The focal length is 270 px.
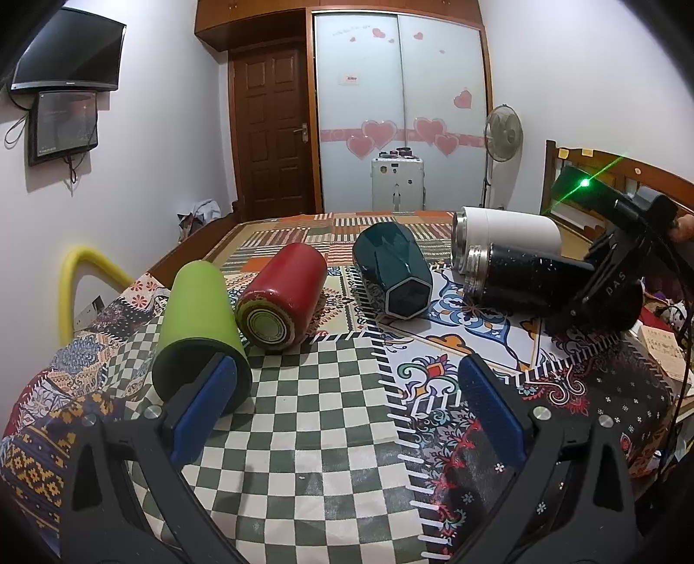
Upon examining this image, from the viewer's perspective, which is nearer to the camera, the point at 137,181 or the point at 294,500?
the point at 294,500

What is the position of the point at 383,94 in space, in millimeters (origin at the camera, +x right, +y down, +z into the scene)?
(282, -1463, 1725)

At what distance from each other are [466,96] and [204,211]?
227.7cm

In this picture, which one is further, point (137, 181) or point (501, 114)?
point (501, 114)

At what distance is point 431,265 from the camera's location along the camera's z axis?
0.347 metres

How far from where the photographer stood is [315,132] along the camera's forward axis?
72.22 inches

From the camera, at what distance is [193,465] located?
0.358 ft

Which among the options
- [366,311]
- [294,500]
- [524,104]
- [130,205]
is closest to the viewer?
[294,500]

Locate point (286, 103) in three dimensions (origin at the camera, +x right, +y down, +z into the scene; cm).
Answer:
(-60.8, -175.0, 219.0)

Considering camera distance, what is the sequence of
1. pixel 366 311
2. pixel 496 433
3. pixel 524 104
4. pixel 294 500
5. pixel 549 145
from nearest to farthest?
1. pixel 496 433
2. pixel 294 500
3. pixel 366 311
4. pixel 549 145
5. pixel 524 104

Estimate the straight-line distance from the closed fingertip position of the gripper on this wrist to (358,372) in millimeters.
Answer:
63

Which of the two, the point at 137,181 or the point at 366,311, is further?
the point at 137,181

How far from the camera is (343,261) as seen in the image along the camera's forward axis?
822 mm

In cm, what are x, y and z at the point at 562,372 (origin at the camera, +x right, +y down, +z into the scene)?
(17.0, 7.3, 15.0)

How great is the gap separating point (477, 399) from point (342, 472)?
81 millimetres

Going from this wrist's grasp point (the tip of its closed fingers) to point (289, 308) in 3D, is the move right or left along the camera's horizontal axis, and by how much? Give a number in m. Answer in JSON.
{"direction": "left", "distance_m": 0.041}

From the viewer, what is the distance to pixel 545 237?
0.794 ft

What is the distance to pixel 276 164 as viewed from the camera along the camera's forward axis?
247.5cm

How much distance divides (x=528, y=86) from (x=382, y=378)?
2162 mm

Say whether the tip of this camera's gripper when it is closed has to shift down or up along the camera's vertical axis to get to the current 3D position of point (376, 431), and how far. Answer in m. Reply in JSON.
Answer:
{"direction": "down", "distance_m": 0.054}

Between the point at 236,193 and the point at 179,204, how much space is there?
1030 mm

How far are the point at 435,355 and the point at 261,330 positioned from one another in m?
0.135

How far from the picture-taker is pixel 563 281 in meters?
0.188

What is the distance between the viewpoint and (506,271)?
0.211 meters

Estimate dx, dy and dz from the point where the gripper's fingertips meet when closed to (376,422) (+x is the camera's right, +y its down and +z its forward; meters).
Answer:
(0.018, 0.051, 0.012)

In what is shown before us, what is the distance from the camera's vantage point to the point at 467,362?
98 millimetres

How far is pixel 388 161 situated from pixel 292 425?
5.831 feet
